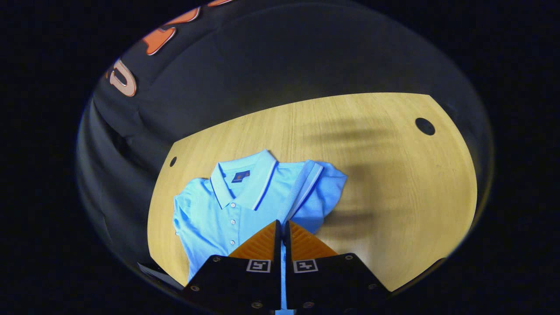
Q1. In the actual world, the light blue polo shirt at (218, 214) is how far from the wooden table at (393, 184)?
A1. 306 mm

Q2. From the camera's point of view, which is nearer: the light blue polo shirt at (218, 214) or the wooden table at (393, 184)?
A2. the wooden table

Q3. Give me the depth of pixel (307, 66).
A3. 219 mm

